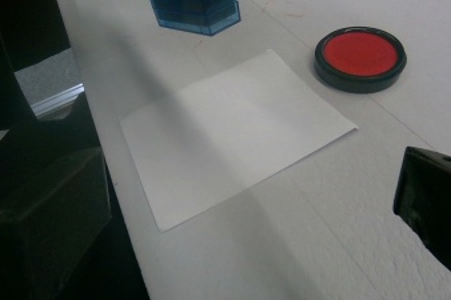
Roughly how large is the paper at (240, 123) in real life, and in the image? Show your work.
Real size: about 14.6 cm
Opposite edges: (140, 176), (308, 89)
Size in pixels = sqrt((308 - 140)^2 + (176 - 89)^2) = 189 px
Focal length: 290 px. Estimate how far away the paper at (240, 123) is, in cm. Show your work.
Distance = focal length * real size / size in pixels = 290 * 14.6 / 189 = 22.4 cm
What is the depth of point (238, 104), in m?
0.234
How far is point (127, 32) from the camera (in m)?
0.313
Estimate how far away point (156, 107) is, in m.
0.243
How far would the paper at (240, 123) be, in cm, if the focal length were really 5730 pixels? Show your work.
Distance = focal length * real size / size in pixels = 5730 * 14.6 / 189 = 442.6 cm
